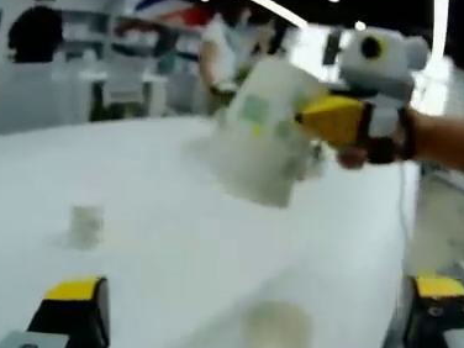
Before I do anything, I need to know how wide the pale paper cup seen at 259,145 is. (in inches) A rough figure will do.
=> About 2 in
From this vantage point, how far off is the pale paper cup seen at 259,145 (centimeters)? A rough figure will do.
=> About 15 cm
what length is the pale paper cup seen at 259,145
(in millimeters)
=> About 85 mm
